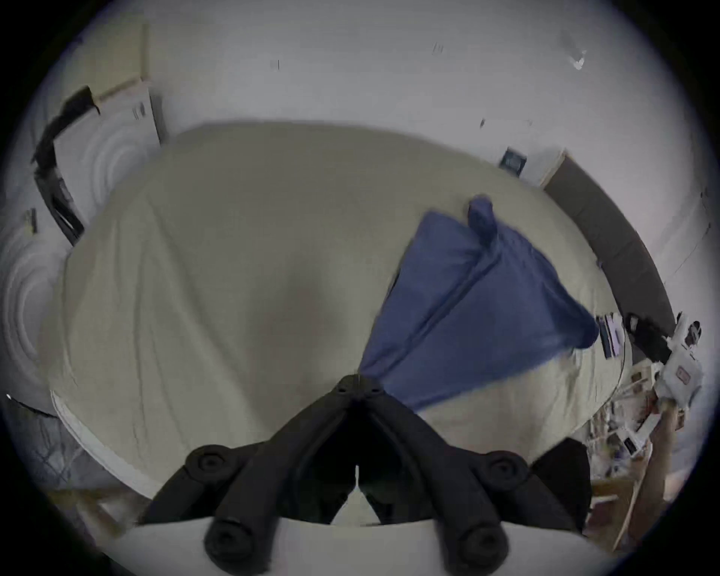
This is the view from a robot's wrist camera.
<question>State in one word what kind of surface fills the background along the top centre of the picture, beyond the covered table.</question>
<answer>Floor</answer>
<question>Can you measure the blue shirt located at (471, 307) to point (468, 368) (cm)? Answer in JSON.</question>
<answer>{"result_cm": 9.8}</answer>
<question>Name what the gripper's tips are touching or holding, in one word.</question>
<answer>Fabric</answer>
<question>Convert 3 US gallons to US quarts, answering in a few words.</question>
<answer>12 US quarts</answer>
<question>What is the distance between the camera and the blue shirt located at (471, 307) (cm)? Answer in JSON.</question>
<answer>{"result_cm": 30.8}</answer>
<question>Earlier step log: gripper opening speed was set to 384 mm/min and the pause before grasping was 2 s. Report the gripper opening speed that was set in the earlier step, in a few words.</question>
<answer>384 mm/min</answer>
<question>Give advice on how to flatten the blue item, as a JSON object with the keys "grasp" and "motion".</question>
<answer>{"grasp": "pinch a corner or edge of the cloth gently", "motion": "pull slowly outward to smooth out the folds, then release"}</answer>
